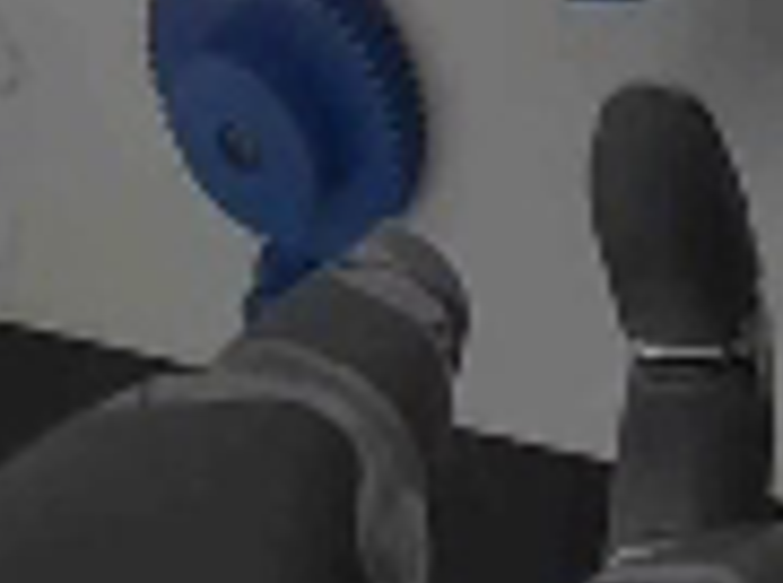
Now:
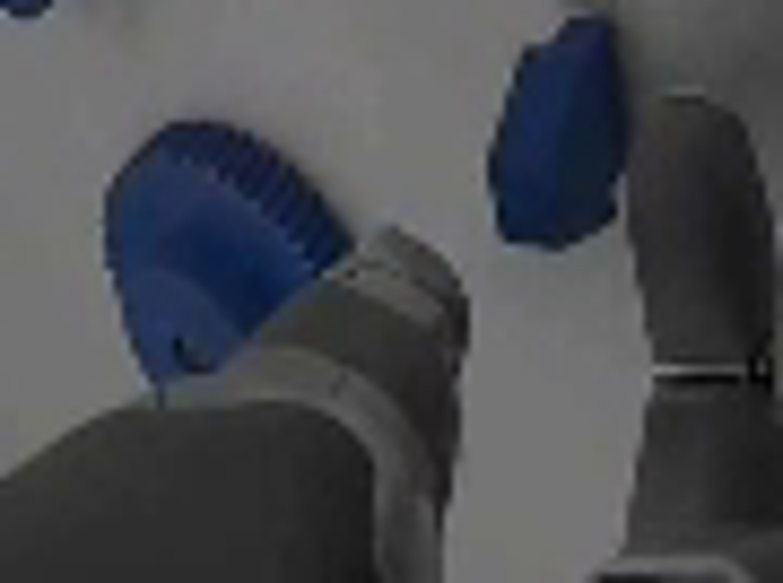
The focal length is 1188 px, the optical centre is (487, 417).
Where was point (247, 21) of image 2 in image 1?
out of view
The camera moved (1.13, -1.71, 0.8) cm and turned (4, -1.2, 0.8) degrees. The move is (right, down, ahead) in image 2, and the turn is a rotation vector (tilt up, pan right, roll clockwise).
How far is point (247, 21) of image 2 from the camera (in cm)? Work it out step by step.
Same point in image 1: out of view, so can't triangulate
Depth by eye ≈ 19.2 cm
